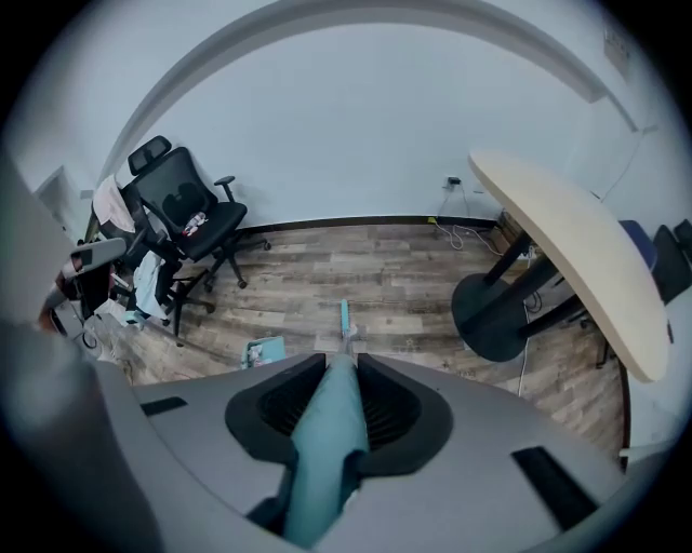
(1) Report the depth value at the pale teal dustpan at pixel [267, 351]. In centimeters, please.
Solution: 82.9 cm
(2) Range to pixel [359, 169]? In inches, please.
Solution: 37.6 in
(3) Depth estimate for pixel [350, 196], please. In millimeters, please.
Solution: 1132 mm
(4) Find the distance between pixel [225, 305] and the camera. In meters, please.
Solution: 1.058 m
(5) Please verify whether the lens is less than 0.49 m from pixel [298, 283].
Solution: No
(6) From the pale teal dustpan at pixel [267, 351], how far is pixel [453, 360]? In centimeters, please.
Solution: 101.5 cm
